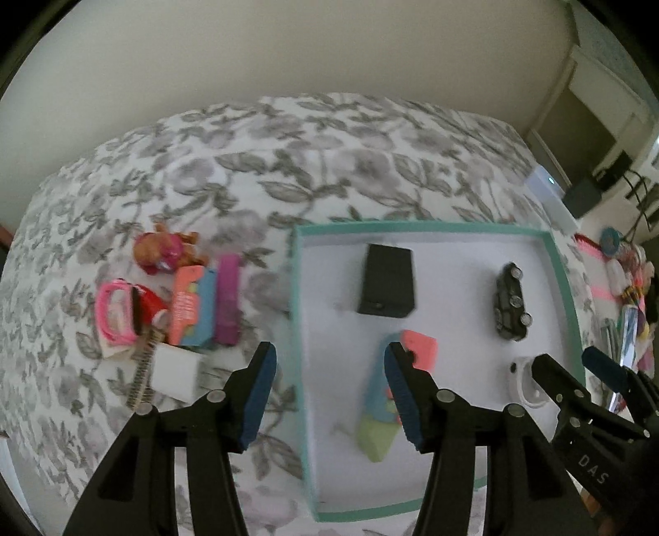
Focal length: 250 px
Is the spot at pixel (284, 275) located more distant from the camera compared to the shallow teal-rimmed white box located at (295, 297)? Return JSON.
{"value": true}
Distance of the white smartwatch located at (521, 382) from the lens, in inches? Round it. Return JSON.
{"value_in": 6}
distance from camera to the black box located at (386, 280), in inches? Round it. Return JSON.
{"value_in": 7}
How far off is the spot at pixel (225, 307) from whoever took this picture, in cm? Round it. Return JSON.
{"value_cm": 20}
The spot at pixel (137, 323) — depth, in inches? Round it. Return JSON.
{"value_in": 7}
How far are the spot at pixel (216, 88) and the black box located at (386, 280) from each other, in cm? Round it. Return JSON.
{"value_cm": 45}
